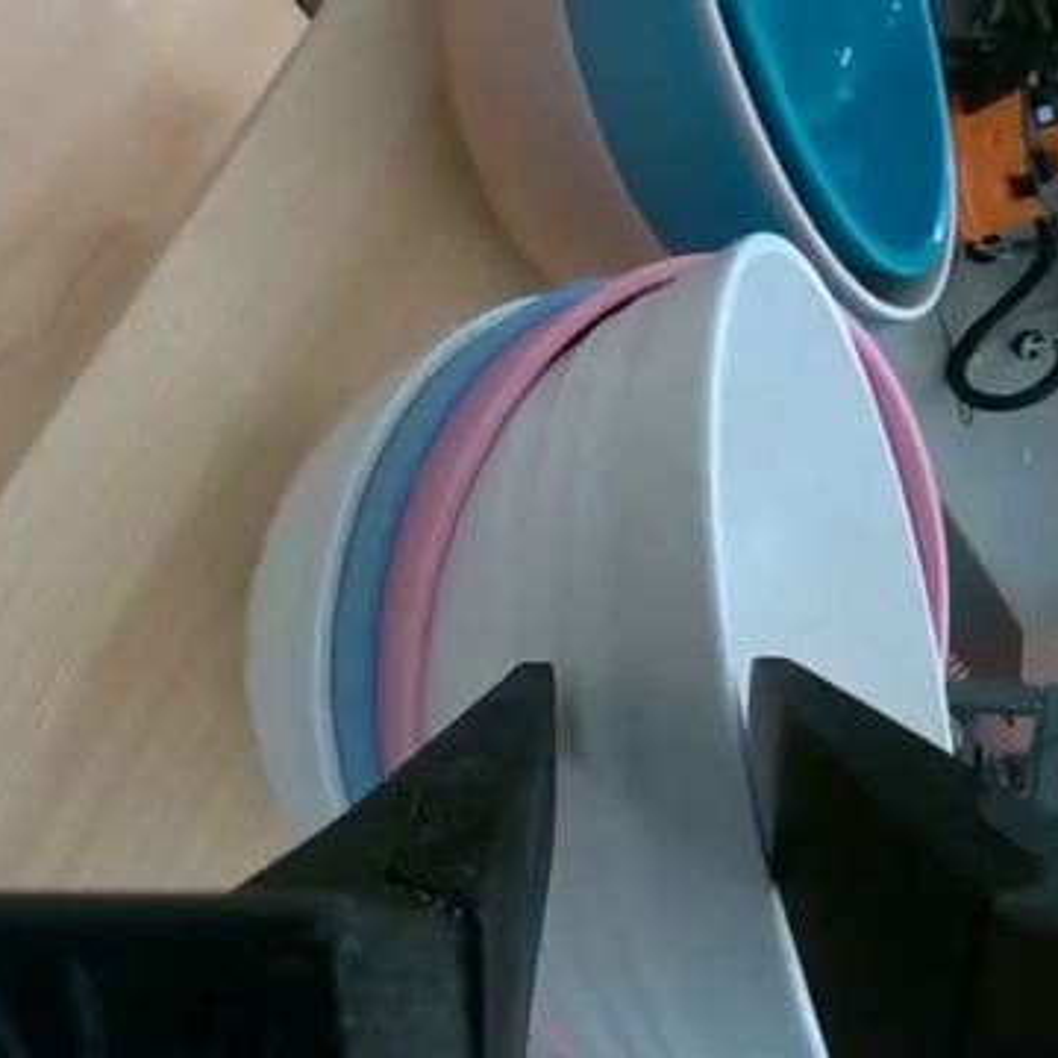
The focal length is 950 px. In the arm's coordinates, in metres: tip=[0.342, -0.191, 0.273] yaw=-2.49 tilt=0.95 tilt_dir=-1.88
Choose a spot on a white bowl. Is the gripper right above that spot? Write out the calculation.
White bowl: at (671, 553)
Going straight down, the gripper lands at: (644, 697)
Gap right in the picture ≈ -0.004 m
Gap up in the picture ≈ 0.016 m
Picture right, in the arm's axes = (cos(yaw), sin(yaw)) = (cos(-2.49), sin(-2.49)) = (-0.795, -0.606)
Picture up, in the arm's axes = (-sin(yaw), cos(yaw)) = (0.606, -0.795)
Move = gap right × picture right + gap up × picture up = -0.004 × (-0.795, -0.606) + 0.016 × (0.606, -0.795) = (0.013, -0.010) m
Goal = tip + move = (0.342, -0.191) + (0.013, -0.010) = (0.355, -0.201) m
Length of the move = √(0.013² + (-0.010)²) = 0.016 m
Lined up (within 0.02 m)? 0.016 < 0.02, so yes
